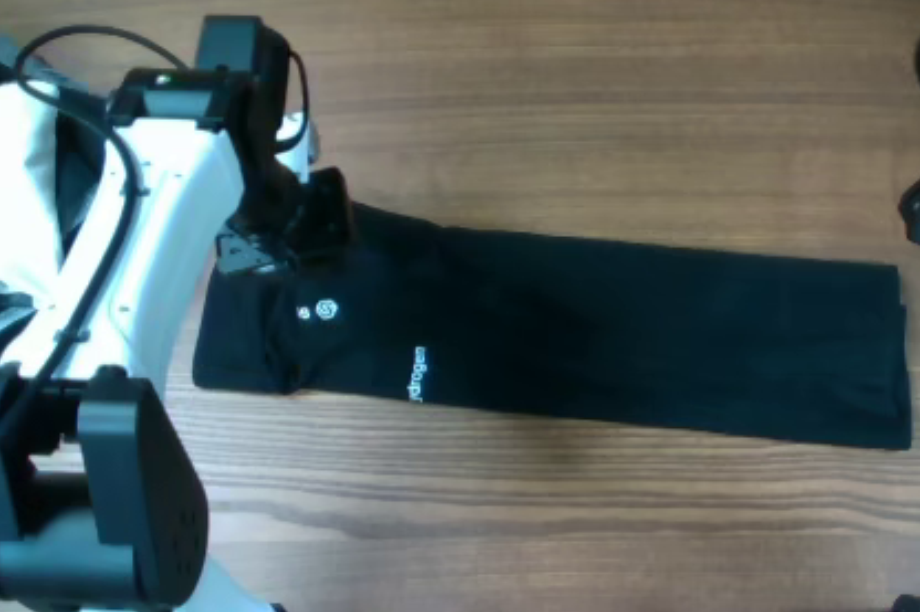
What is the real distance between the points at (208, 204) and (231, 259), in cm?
19.9
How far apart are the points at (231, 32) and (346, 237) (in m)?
0.162
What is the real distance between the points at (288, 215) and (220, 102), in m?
0.147
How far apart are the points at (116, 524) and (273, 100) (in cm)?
32.7
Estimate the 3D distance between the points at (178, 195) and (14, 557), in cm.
19.1
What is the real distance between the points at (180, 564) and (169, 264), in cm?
14.7
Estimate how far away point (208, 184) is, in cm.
55.0
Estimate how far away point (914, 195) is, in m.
0.735
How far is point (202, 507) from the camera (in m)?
0.505
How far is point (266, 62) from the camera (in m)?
0.676
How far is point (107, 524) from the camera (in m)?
0.447
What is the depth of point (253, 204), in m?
0.666
